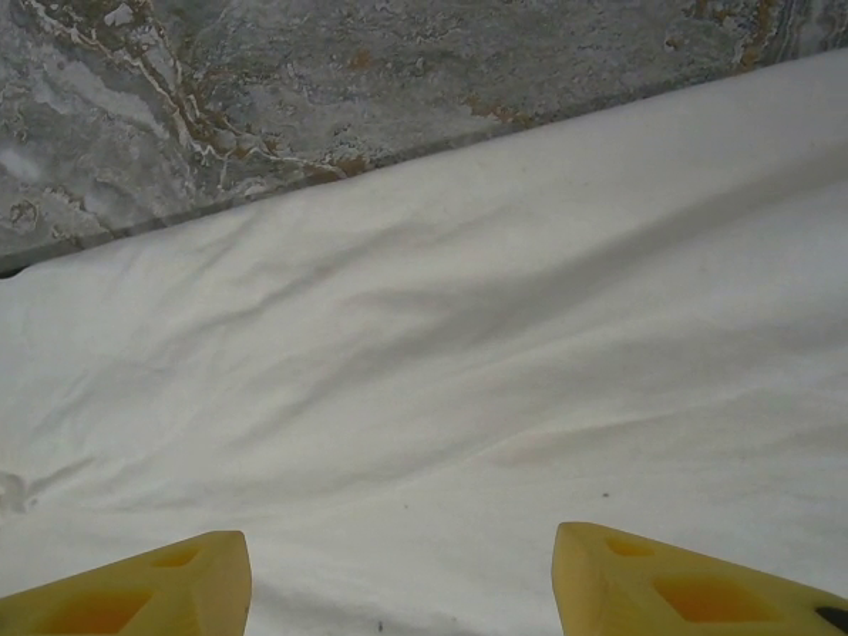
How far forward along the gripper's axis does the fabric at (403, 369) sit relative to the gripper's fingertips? Around 4.7 inches forward.
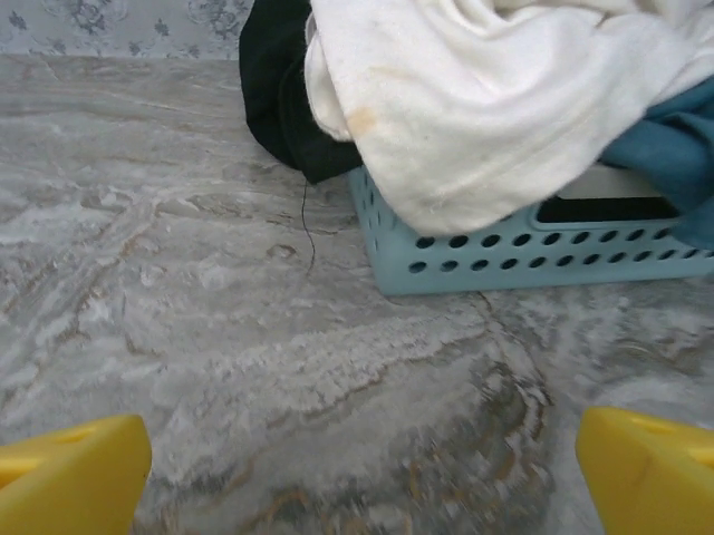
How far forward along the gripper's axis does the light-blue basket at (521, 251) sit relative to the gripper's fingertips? Around 4.4 inches forward.
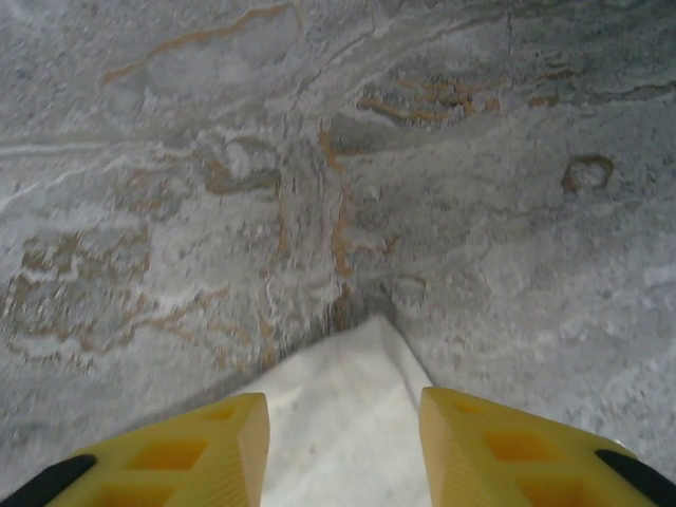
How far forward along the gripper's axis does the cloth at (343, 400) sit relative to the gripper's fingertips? Around 1.2 inches forward.
